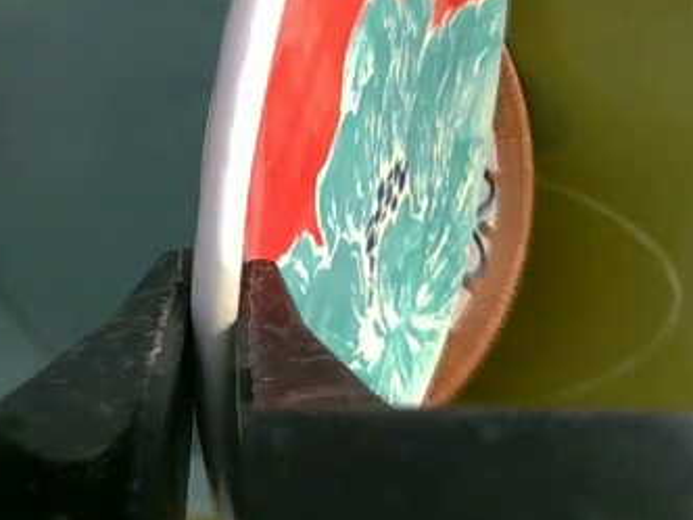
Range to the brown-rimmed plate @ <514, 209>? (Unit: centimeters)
I'd say 30.3 cm.
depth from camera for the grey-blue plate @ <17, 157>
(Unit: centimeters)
21.2 cm or so.
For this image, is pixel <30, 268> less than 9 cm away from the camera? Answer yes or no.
No
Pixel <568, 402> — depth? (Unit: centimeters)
It's roughly 30.9 cm from the lens.
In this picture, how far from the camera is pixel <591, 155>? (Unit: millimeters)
It's 310 mm away.
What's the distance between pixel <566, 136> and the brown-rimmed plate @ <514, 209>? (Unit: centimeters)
It's about 3.7 cm.
